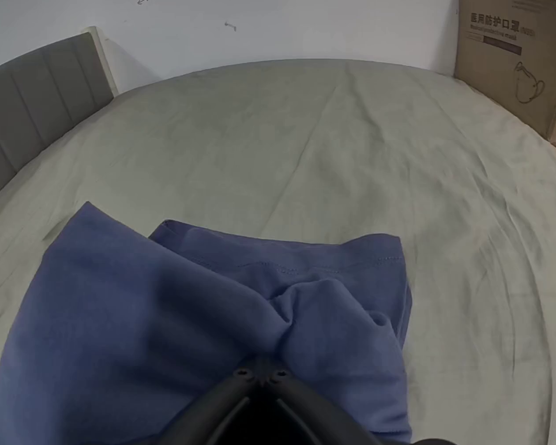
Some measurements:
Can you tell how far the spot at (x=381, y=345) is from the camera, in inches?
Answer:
3.8
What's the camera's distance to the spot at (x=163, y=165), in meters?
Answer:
0.274
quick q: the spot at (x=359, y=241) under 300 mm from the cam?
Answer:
yes
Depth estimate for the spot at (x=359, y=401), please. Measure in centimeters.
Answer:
8.2
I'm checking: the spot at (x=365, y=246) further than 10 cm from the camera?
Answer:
yes
